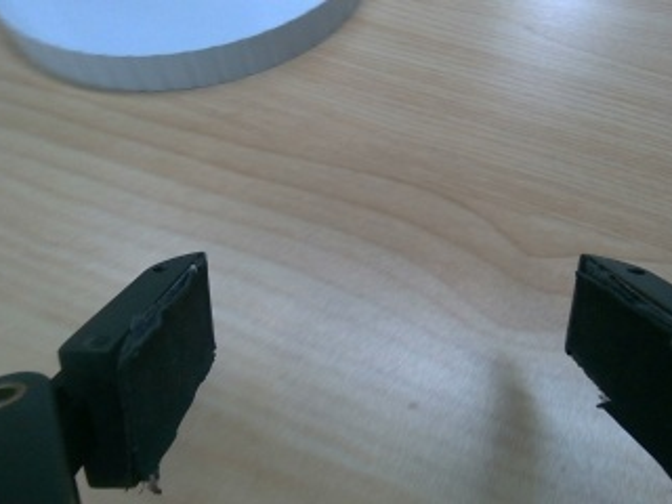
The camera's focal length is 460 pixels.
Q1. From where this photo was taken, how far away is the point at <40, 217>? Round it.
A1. approx. 6 inches

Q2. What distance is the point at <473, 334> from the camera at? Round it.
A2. approx. 5 inches

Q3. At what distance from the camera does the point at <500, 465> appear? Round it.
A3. approx. 4 inches

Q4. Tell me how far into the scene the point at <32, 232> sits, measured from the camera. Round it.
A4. approx. 6 inches

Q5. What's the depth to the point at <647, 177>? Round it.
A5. approx. 6 inches

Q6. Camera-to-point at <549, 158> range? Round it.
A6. approx. 6 inches

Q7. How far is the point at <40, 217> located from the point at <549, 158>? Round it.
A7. approx. 7 inches

